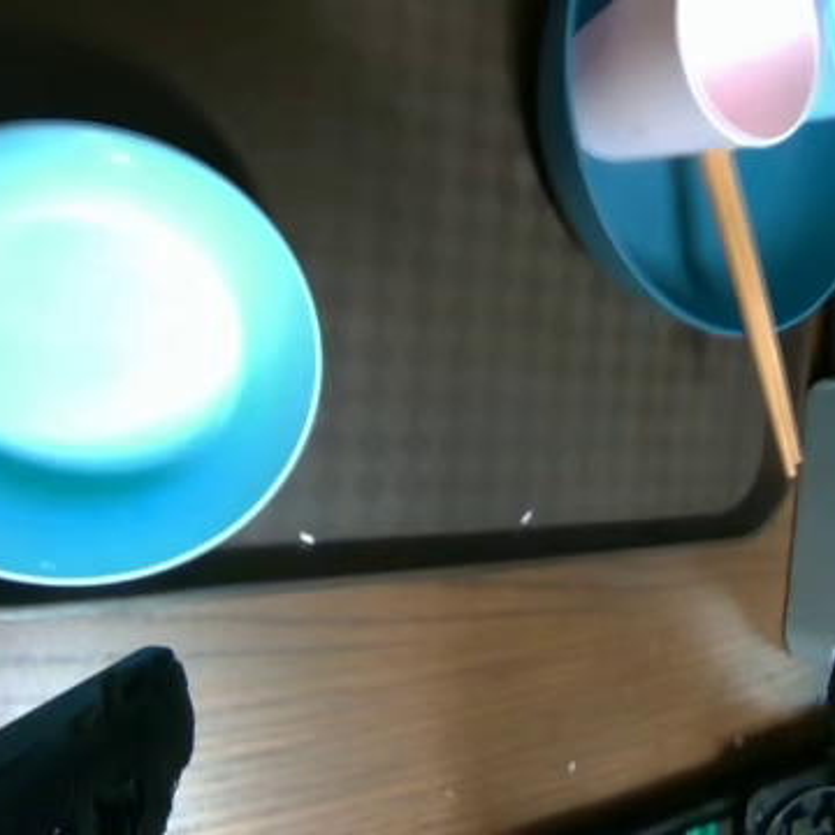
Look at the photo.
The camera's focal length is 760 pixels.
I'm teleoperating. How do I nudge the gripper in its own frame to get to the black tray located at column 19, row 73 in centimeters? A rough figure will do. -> Left: 14 cm, up: 7 cm and forward: 17 cm.
